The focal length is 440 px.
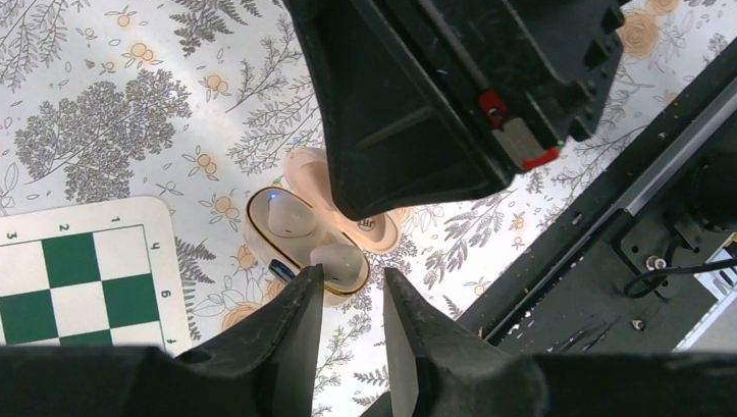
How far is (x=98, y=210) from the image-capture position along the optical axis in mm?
322

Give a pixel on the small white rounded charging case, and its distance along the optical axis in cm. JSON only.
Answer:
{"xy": [309, 241], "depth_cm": 15.9}

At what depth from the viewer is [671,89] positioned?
0.385 m

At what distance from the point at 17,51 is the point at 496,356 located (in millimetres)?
397

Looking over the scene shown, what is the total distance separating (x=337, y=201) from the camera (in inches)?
6.32

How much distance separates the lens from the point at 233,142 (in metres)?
0.337

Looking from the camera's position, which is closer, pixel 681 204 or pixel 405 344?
pixel 405 344

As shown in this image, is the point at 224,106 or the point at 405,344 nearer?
the point at 405,344

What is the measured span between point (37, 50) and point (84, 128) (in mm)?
66

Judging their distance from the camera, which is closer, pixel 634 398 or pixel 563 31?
pixel 634 398

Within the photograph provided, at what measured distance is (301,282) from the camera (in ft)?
0.395

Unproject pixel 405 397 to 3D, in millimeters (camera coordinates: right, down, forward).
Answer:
(7, 36, 83)

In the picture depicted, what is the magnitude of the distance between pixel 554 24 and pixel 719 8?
17.24 inches

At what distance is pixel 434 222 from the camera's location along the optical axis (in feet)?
1.172

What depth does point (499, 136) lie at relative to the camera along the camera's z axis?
0.085 metres

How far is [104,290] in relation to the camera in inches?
12.67

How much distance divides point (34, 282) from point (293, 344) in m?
0.331

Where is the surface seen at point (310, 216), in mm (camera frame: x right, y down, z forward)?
(-21, 3, 161)
